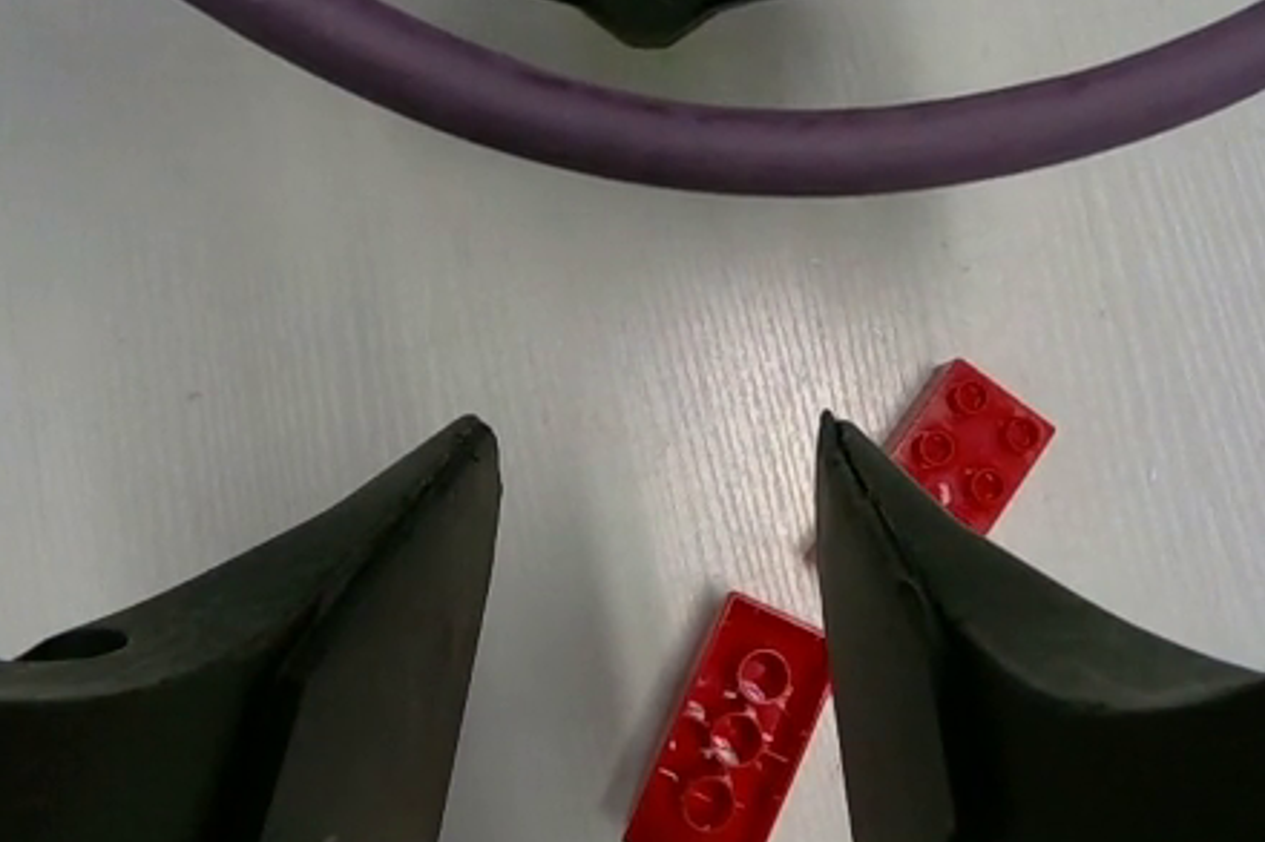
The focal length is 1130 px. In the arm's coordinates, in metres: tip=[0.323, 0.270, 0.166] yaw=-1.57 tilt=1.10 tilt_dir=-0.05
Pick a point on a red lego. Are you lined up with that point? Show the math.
Red lego: pixel (748, 708)
Going straight down, the gripper lands at: (621, 500)
Offset right in the image ≈ 0.031 m
Offset up in the image ≈ -0.049 m
Image right, in the arm's axes = (cos(yaw), sin(yaw)) = (cos(-1.57), sin(-1.57)) = (0.001, -1.000)
Image up, in the arm's axes = (-sin(yaw), cos(yaw)) = (1.000, 0.001)
Move = offset right × image right + offset up × image up = 0.031 × (0.001, -1.000) + (-0.049) × (1.000, 0.001) = (-0.049, -0.031) m
Goal = tip + move = (0.323, 0.270) + (-0.049, -0.031) = (0.274, 0.239) m
Distance to move = √((-0.049)² + (-0.031)²) = 0.058 m
Lined up (within 0.02 m)? 0.058 ≥ 0.02, so no
